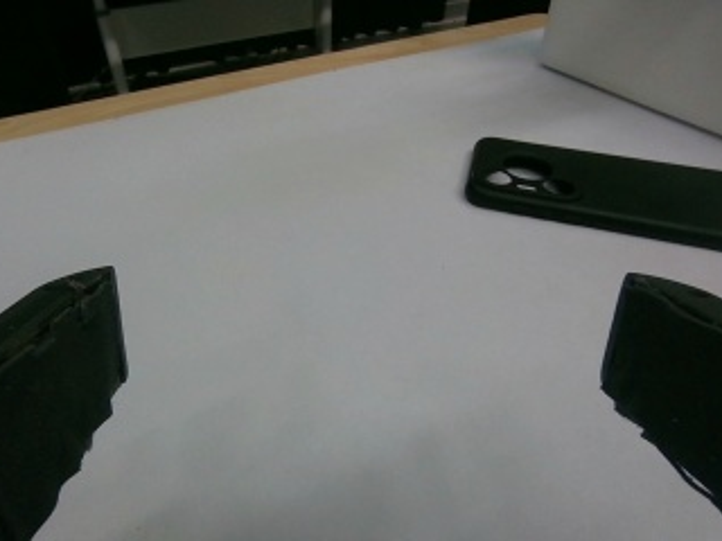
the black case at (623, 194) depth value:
296 millimetres
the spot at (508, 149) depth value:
331 millimetres
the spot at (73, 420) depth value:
71 millimetres
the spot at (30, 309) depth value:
68 millimetres
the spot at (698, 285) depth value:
256 millimetres
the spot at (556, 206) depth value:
285 millimetres
